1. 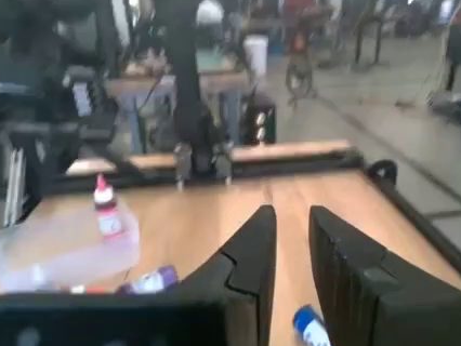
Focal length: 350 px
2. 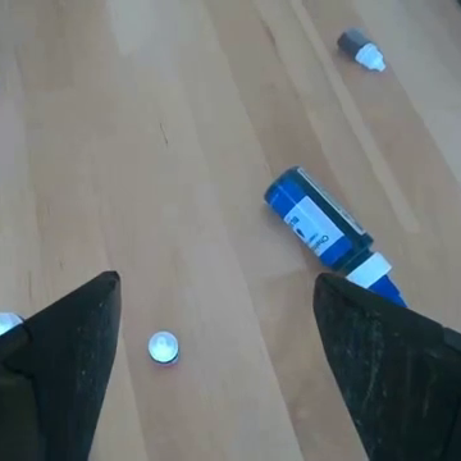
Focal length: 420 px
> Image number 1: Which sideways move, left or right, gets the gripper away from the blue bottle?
left
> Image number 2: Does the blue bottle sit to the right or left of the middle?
right
